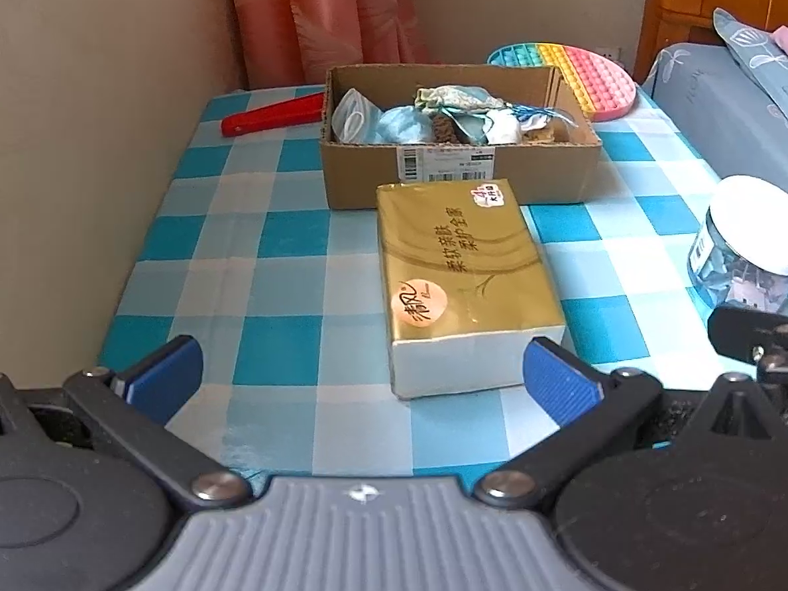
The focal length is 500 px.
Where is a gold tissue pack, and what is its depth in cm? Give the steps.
Pixel: (469, 291)
Endpoints: (384, 292), (550, 277)
Size in the image = sqrt((550 - 384)^2 + (292 - 277)^2) = 167 px
Real size: about 9.5 cm
Depth = focal length * real size / size in the image = 500 * 9.5 / 167 = 28.4 cm
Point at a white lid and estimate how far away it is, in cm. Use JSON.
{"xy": [760, 219], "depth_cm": 27.2}
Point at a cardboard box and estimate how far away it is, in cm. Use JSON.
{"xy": [539, 171], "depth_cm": 37.8}
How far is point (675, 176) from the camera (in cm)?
42.8
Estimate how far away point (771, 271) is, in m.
0.251
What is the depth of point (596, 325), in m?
0.309
